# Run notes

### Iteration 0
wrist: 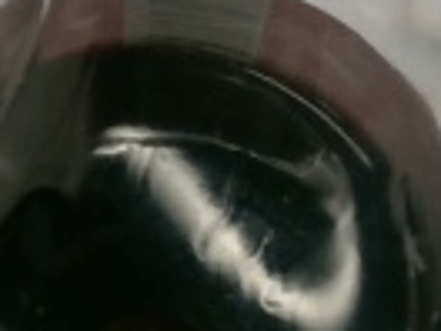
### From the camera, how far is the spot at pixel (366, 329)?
about 0.070 m

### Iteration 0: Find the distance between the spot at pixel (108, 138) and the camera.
about 0.062 m


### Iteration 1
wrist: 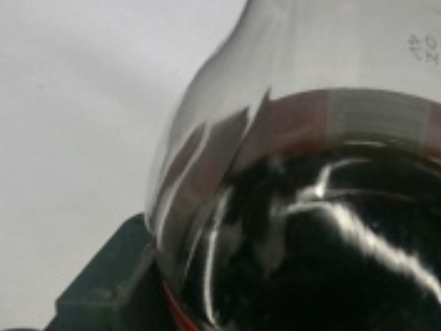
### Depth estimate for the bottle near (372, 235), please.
about 0.062 m

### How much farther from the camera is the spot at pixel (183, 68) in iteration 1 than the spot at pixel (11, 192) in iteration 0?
0.317 m

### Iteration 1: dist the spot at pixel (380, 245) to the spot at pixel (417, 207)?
about 0.006 m

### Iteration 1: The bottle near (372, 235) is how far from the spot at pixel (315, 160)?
about 0.011 m

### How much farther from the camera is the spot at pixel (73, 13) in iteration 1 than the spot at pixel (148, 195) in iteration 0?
0.399 m

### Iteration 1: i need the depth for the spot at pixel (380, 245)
about 0.061 m

